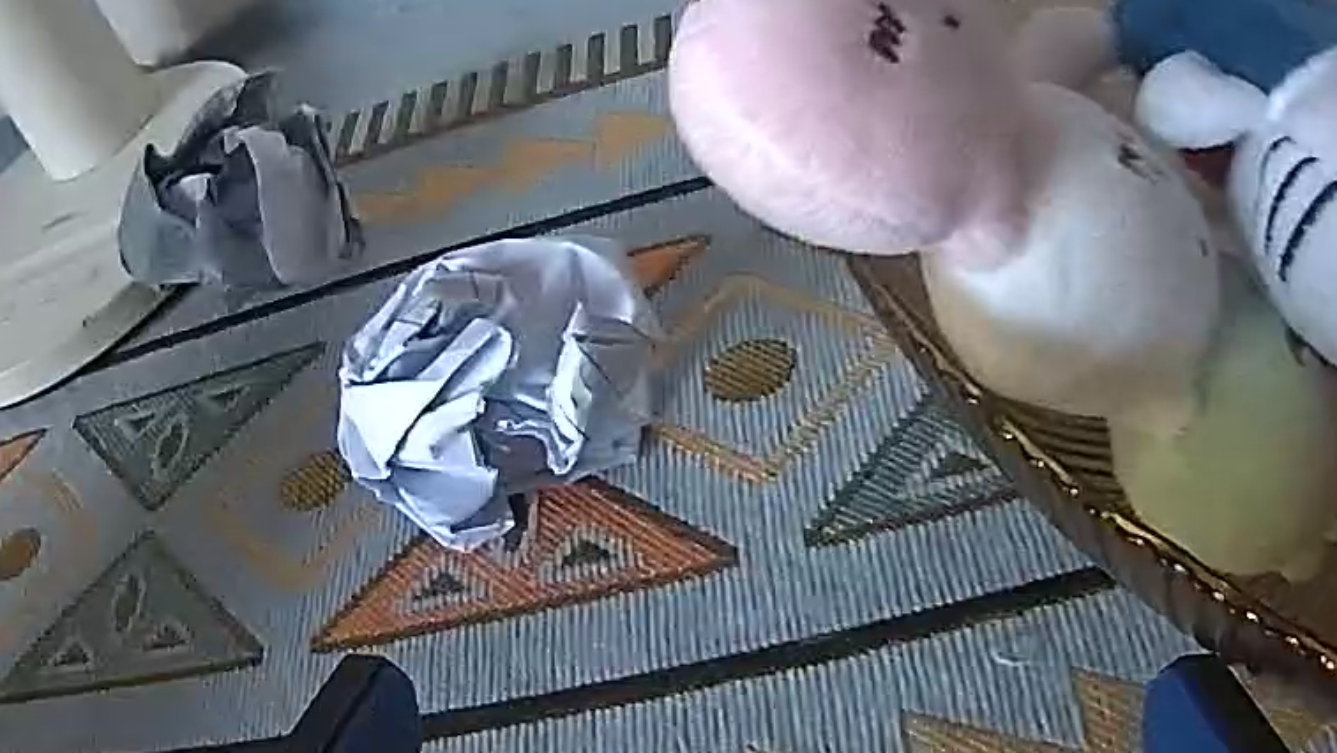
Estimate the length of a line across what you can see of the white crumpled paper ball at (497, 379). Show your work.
True span ≈ 4.4 cm
Edges: (420, 269), (567, 479)
Apparent span = √((567 − 420)² + (479 − 269)²) = 256 px
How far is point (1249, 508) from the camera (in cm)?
11.7
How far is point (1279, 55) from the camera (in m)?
0.121
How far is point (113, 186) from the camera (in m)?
0.303
